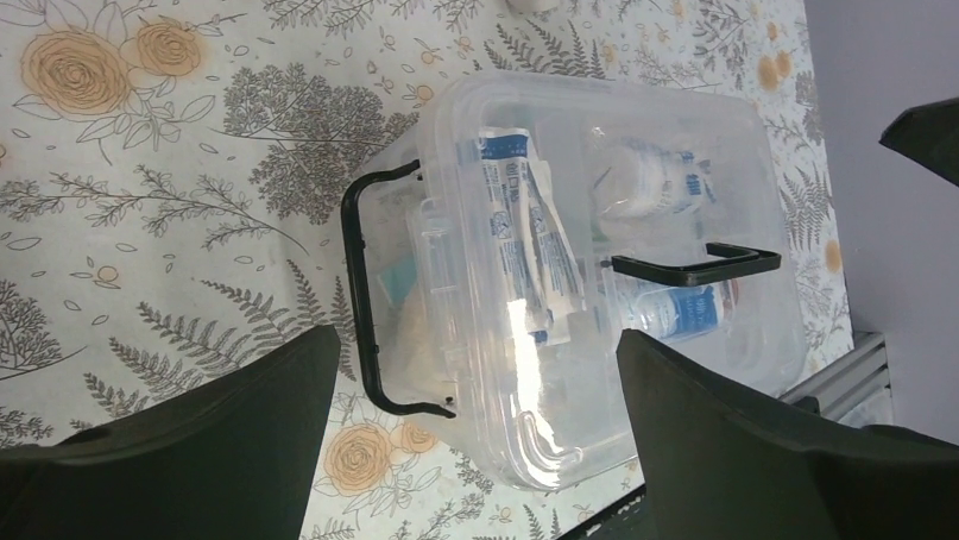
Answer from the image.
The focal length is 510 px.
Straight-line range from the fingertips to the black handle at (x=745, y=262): 5.3 in.
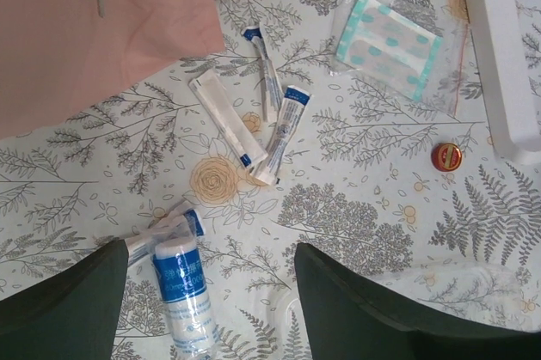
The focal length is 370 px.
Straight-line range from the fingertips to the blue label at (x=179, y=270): 4.7 in.
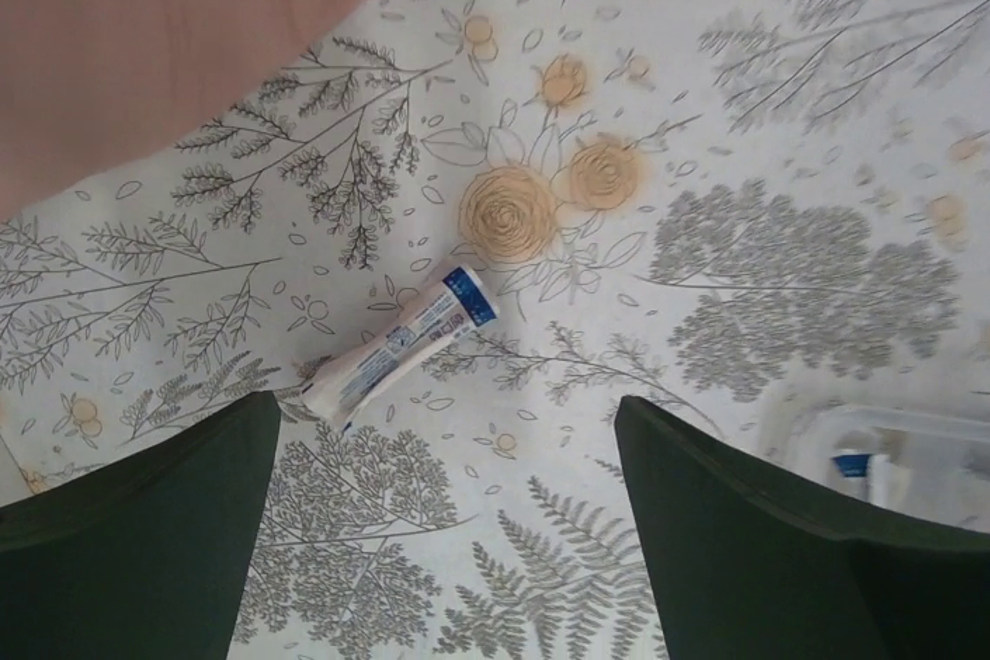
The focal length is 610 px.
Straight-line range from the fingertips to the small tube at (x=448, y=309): 3.6 in.
